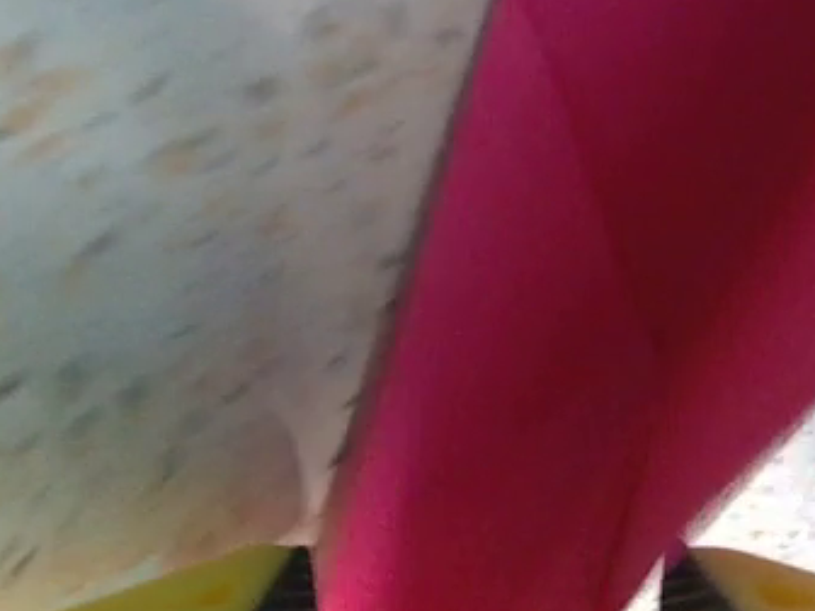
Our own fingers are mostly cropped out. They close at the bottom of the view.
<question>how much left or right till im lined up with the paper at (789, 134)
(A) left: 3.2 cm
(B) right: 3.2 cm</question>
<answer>(B)</answer>
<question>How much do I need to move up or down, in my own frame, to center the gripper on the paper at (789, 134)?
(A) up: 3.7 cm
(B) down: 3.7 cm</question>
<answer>(A)</answer>
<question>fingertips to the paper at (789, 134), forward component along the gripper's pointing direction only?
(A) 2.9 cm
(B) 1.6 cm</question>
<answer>(A)</answer>
